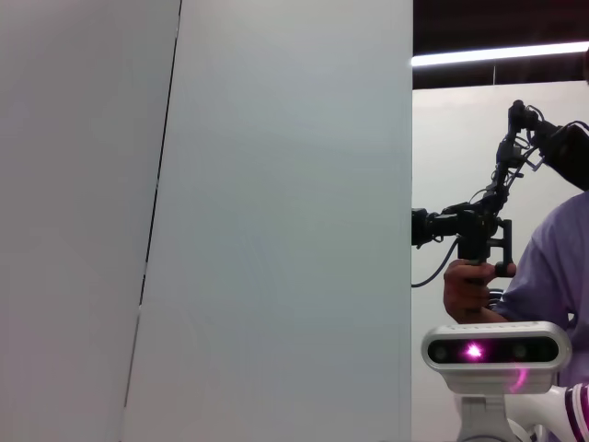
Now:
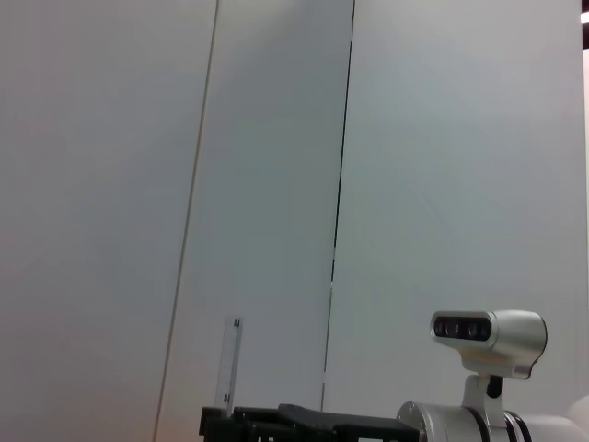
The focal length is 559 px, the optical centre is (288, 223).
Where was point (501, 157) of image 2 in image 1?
[331, 181]
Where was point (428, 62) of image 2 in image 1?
[260, 72]
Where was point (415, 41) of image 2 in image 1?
[247, 48]
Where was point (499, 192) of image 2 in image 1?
[328, 219]
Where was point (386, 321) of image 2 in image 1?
[201, 361]
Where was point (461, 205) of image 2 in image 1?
[289, 231]
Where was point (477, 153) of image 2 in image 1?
[307, 175]
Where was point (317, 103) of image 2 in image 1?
[133, 100]
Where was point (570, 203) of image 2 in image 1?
[396, 234]
